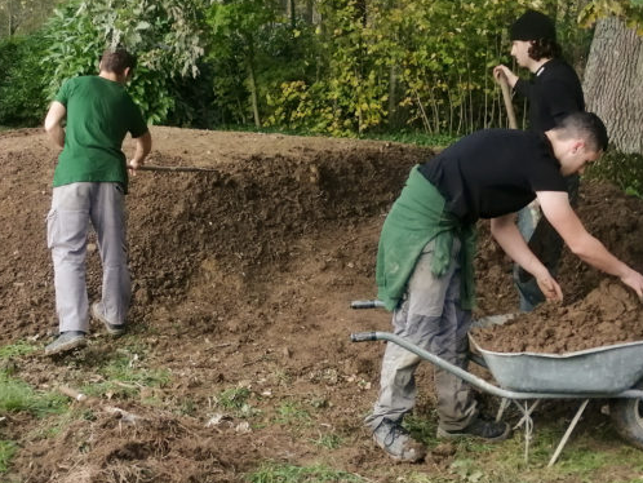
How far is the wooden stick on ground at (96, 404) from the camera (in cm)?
409.8
